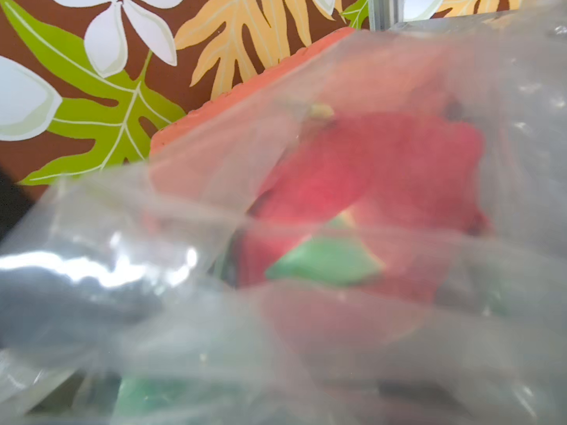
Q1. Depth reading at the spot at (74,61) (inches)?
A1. 10

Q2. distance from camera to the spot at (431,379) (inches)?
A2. 4

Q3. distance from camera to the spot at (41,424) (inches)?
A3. 2

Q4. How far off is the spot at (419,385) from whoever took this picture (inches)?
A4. 3

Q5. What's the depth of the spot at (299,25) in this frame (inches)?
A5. 15

